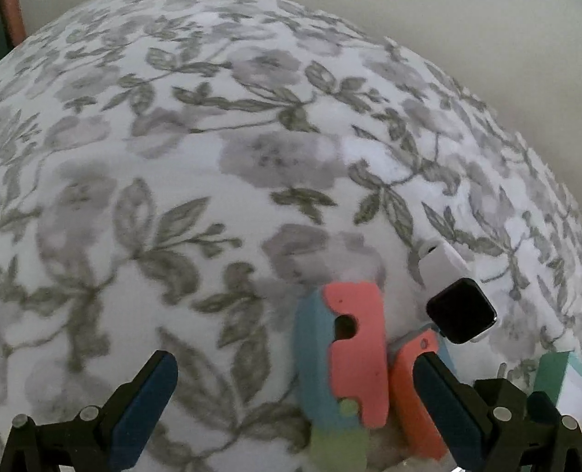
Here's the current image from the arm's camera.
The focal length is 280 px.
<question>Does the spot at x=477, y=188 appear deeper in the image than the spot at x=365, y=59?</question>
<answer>no</answer>
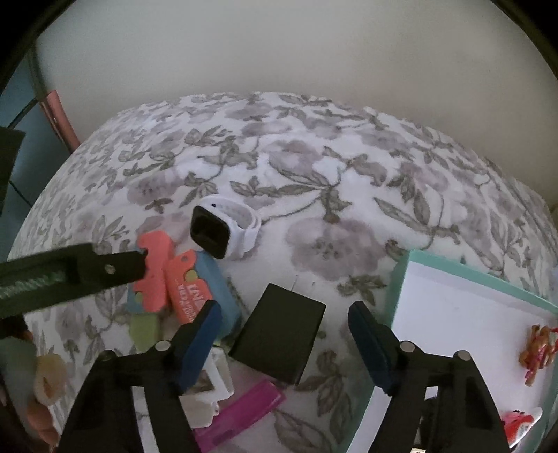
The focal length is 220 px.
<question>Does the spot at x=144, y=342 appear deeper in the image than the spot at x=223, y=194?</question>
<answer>no</answer>
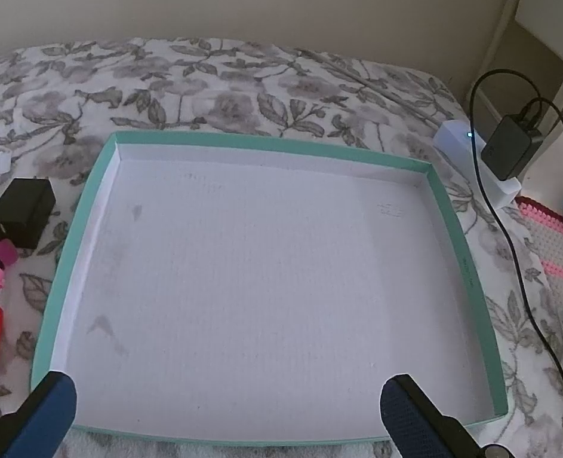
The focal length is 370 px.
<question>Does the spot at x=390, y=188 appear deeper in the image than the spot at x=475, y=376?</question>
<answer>yes</answer>
